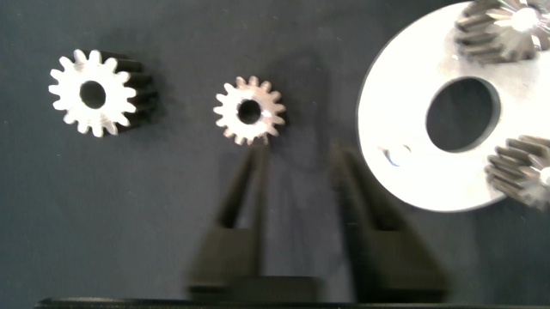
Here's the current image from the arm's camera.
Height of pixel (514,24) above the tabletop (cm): 3.2
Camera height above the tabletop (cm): 19.6
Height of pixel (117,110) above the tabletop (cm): 3.0
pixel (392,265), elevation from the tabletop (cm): 13.4
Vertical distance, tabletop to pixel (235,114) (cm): 1.8
